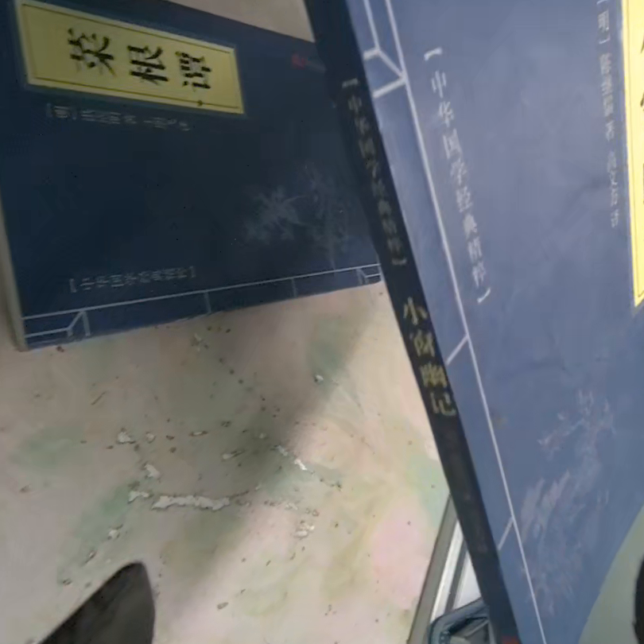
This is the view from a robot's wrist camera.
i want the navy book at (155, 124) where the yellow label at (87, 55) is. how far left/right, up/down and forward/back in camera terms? 19 mm left, 21 mm up, 17 mm back.
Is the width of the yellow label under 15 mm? No.
